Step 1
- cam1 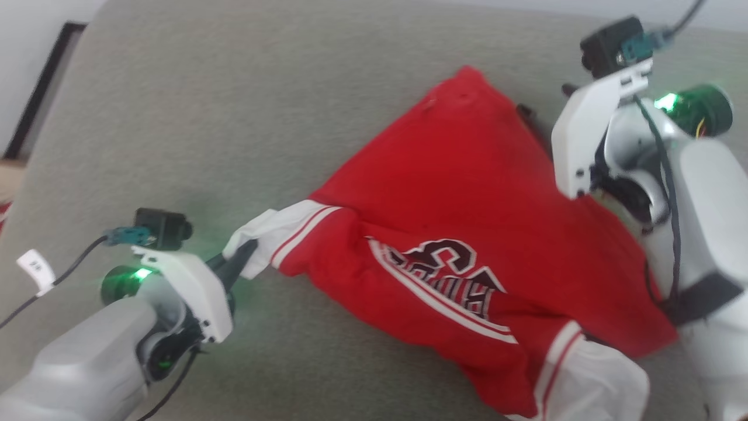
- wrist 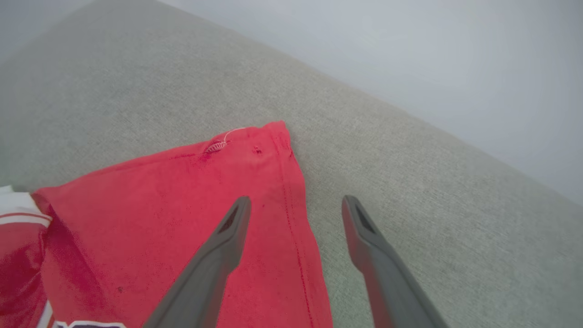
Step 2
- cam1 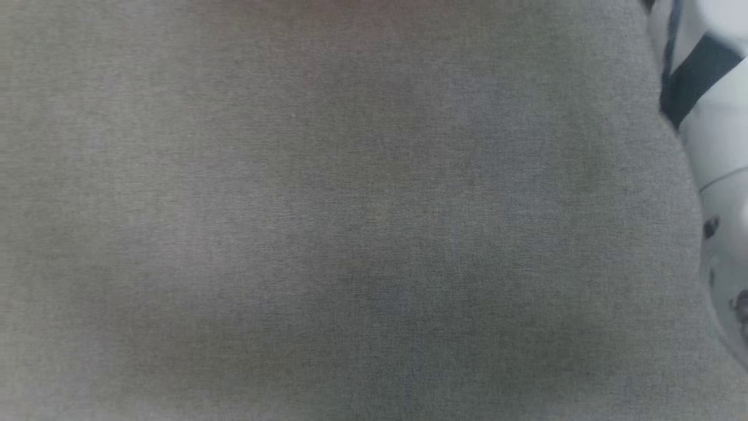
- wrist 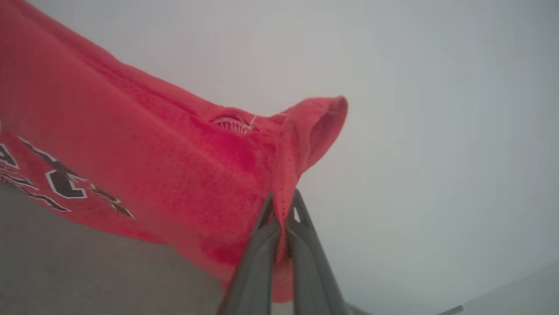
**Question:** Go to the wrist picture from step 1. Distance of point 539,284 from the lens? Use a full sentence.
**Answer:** Relative to the camera, point 539,284 sits at a depth of 17.5 cm.

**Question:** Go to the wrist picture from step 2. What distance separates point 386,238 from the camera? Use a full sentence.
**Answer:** Measured from the camera, point 386,238 is 35.4 cm away.

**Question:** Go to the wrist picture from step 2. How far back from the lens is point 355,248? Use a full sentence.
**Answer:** The z-distance from the camera to point 355,248 is 36.3 cm.

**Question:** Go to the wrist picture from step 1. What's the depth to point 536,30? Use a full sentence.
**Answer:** The distance between the lens and point 536,30 is 20.2 cm.

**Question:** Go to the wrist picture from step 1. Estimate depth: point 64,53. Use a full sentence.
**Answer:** Point 64,53 appears at a camera distance of 29.7 cm.

